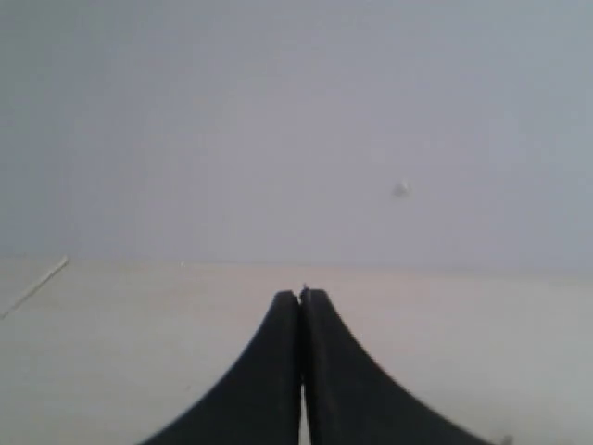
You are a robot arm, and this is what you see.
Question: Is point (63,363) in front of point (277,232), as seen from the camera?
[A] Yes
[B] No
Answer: A

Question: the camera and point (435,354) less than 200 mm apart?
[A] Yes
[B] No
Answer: B

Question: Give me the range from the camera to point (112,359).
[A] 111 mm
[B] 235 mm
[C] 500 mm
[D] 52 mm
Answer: C

